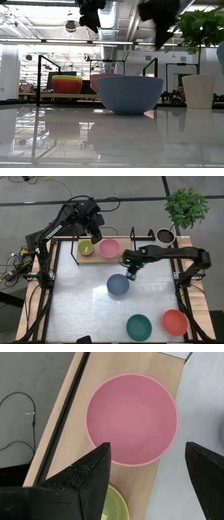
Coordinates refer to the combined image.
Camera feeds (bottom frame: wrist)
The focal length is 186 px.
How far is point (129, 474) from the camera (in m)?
0.34
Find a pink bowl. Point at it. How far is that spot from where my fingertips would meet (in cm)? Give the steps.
Where the fingertips would meet: at (148, 451), depth ≈ 11.0 cm
Pink bowl: at (132, 420), depth ≈ 36.3 cm
Forward = object depth - fingertip depth = 36.3 - 11.0 = 25.3 cm
Right of the fingertips ≈ -0.8 cm
Down from the fingertips ≈ -1.7 cm
Total distance = √(forward² + right² + down²) = √(25.3² + (-0.8)² + (-1.7)²) = 25.4 cm
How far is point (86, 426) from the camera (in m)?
0.29
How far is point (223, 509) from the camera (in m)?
0.07
